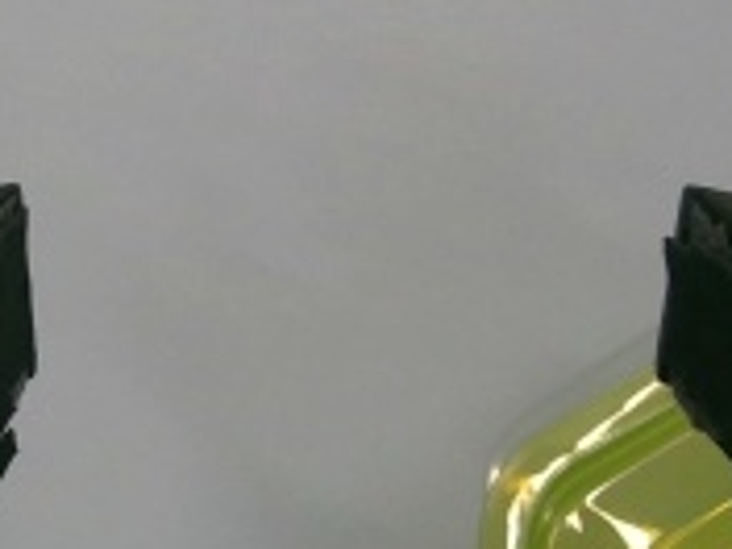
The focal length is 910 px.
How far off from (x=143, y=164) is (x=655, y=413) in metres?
0.14

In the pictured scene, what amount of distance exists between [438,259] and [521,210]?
23 millimetres

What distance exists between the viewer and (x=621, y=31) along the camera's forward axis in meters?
0.24

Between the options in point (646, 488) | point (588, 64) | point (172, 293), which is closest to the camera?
point (646, 488)

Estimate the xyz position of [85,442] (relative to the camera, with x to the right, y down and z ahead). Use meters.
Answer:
(-0.062, 0.037, 0.198)

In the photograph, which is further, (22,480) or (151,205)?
(151,205)

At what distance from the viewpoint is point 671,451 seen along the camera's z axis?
0.18m

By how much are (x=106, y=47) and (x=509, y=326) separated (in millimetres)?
142

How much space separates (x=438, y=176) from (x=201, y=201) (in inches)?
2.35

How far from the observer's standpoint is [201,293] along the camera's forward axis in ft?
0.70

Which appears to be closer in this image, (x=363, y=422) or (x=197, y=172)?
(x=363, y=422)

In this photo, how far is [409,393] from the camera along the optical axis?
0.20 meters

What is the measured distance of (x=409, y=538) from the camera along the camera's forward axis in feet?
0.60

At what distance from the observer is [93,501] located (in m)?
0.19

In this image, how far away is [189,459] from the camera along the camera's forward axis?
0.638 ft

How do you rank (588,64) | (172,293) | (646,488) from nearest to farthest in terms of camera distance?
(646,488), (172,293), (588,64)

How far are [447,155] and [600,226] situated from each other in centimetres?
4.0

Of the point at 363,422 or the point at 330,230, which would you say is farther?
the point at 330,230

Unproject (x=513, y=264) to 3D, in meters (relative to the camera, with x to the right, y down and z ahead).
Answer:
(0.033, -0.003, 0.211)

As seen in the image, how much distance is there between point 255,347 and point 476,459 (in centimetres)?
5.4

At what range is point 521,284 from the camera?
8.20 inches

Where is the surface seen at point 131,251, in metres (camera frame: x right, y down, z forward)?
(-0.059, -0.006, 0.221)

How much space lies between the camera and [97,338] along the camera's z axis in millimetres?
210
